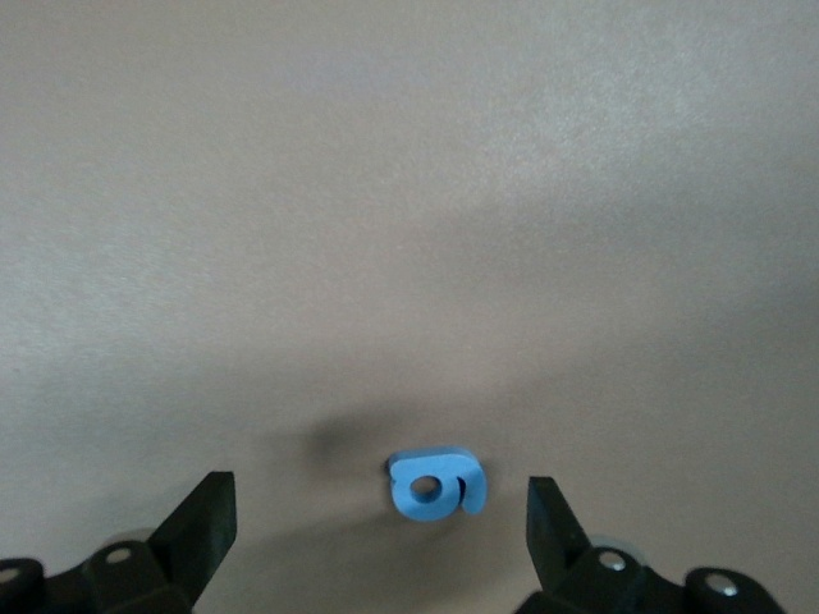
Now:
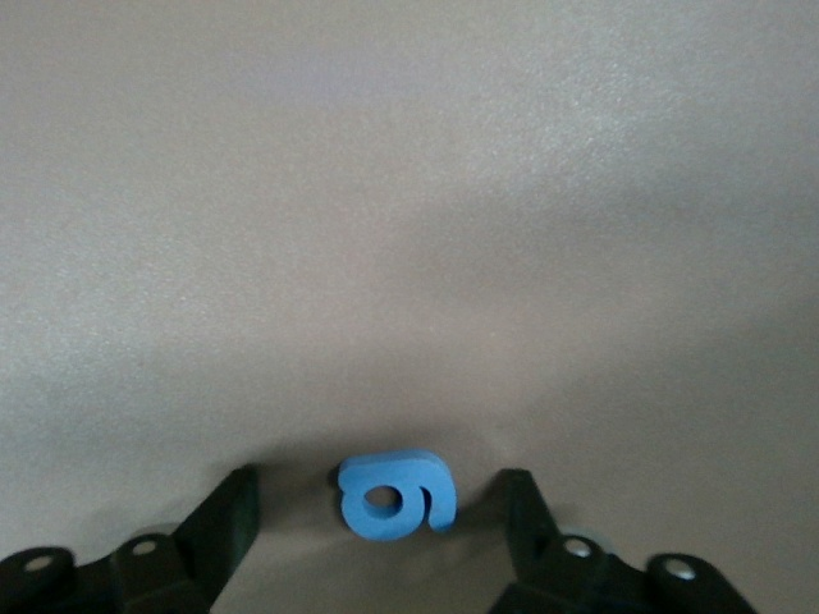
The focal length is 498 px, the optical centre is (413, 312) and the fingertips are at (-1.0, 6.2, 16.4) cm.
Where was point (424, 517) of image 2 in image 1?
[459, 501]
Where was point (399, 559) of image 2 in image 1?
[436, 536]
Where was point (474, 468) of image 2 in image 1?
[496, 453]
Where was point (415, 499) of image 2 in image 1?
[452, 487]
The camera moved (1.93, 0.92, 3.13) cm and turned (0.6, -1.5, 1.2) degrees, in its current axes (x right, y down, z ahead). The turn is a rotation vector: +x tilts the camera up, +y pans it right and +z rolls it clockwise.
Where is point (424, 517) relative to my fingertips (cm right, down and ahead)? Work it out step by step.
Same point in image 1: (459, 501)
Lens distortion: small
With the camera's turn undone = (459, 501) rotated by (-0.6, 1.5, -1.2) degrees = (476, 506)
Shift in x = 476 - 424 = 52 px
Pixels from centre = 476 - 413 = 63 px
Depth = (focal length × move right - pixels from centre × move ahead) / shift = (498 × 1.93 - 63 × 3.13) / 52 = (961.14 - 197.19) / 52 = 763.95 / 52 = 14.7 cm
Right of the camera = (x - centre x) × depth / focal length = (424 - 413) × 14.7 / 498 = 0.3 cm
Down from the camera = (y - centre y) × depth / focal length = (517 - 312) × 14.7 / 498 = 6.1 cm
Offset = (right, down, depth) - fingertips = (0.3, 6.1, 14.7) - (-1.0, 6.2, 16.4) = (1.3, -0.1, -1.7) cm
Between the fingers? yes
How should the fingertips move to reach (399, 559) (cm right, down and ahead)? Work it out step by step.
Same point in image 1: (436, 536)
Lens distortion: small
With the camera's turn undone = (436, 536) rotated by (-0.6, 1.5, -1.2) degrees = (454, 542)
Shift in x = 454 - 399 = 55 px
Pixels from centre = 454 - 413 = 41 px
Depth = (focal length × move right - pixels from centre × move ahead) / shift = (498 × 1.93 - 41 × 3.13) / 55 = (961.14 - 128.33) / 55 = 832.81 / 55 = 15.1 cm
Right of the camera = (x - centre x) × depth / focal length = (399 - 413) × 15.1 / 498 = -0.4 cm
Down from the camera = (y - centre y) × depth / focal length = (559 - 312) × 15.1 / 498 = 7.5 cm
Offset = (right, down, depth) - fingertips = (-0.4, 7.5, 15.1) - (-1.0, 6.2, 16.4) = (0.6, 1.3, -1.3) cm
Between the fingers? maybe
